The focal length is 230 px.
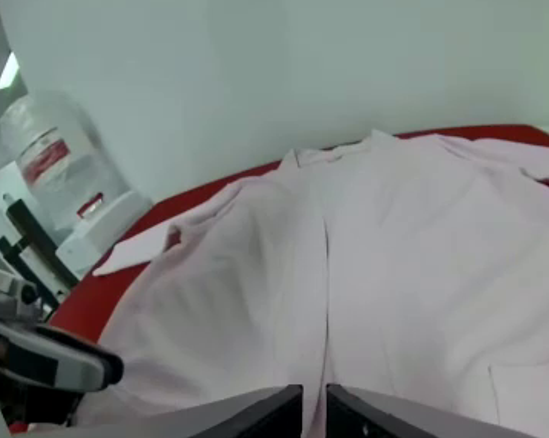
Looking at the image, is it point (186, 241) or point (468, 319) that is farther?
point (186, 241)

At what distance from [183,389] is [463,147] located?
0.511 meters

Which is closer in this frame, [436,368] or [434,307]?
[436,368]

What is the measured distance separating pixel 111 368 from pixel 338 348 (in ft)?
0.579

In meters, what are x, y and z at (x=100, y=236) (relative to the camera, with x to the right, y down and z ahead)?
(-0.532, 0.030, 0.642)

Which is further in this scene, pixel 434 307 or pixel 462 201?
pixel 462 201

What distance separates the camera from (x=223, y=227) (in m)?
0.369

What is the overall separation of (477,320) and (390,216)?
5.42 inches

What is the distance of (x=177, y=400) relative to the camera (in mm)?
142

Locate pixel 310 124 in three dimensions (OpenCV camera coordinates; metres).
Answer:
(0.089, -0.249, 0.602)

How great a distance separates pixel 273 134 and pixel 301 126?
7.8 cm

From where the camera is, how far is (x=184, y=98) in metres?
0.646

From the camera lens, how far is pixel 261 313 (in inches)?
7.24

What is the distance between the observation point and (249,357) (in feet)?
0.506

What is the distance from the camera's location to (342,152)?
50.9 cm

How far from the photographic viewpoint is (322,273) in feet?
0.647

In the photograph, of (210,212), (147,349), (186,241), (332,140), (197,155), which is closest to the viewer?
(147,349)

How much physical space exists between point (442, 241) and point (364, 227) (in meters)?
0.077

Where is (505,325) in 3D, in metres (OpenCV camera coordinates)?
(0.145, 0.060, 0.092)

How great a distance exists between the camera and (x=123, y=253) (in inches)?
19.93

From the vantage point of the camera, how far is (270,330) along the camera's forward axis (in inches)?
6.58

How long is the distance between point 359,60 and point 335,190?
38.6 centimetres

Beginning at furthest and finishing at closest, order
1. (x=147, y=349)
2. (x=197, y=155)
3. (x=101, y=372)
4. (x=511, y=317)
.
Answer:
(x=197, y=155) → (x=147, y=349) → (x=101, y=372) → (x=511, y=317)
